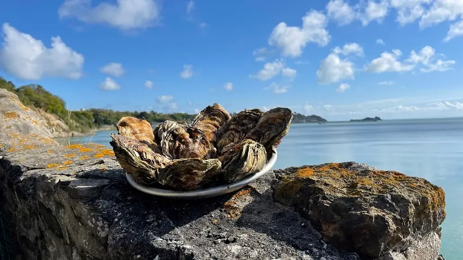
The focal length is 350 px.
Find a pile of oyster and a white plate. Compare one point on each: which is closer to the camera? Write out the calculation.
Pile of oyster: at (200, 147), depth ≈ 60.0 cm
White plate: at (208, 190), depth ≈ 53.5 cm
Compare the depths: 53.5 < 60.0
Closer to the camera: white plate
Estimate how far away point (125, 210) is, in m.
0.594
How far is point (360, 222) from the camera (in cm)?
47.6
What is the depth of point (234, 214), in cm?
57.0
